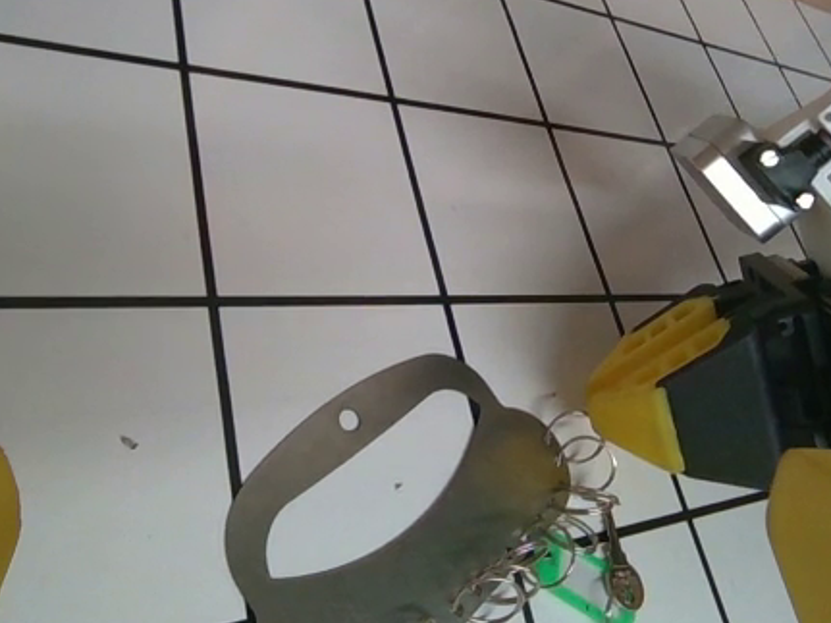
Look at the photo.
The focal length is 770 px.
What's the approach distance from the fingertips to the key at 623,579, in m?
0.127
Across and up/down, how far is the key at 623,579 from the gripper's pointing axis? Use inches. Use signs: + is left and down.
[-3.5, 7.2]
